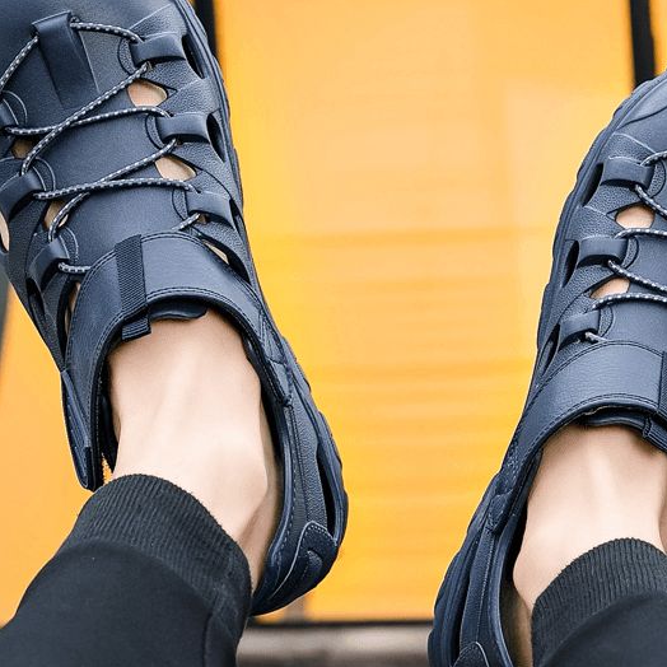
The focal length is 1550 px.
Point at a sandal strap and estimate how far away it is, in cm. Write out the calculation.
Position in the image: (130, 321)
Endpoints: (64, 397), (227, 265)
Size in pixels = sqrt((227 - 64)**2 + (397 - 265)**2) = 210 px
Real size ~ 8.9 cm
Depth = focal length * real size / size in pixels = 1550 * 8.9 / 210 = 65.7 cm
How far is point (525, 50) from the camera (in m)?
0.825
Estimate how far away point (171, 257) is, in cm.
66.8
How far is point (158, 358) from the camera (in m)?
0.649
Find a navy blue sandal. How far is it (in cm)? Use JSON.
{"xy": [124, 205], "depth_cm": 70.4}
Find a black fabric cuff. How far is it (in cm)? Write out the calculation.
Position in the image: (168, 539)
Endpoints: (94, 493), (250, 587)
Size in pixels = sqrt((250 - 94)**2 + (587 - 493)**2) = 182 px
Real size ~ 6.6 cm
Depth = focal length * real size / size in pixels = 1550 * 6.6 / 182 = 56.2 cm
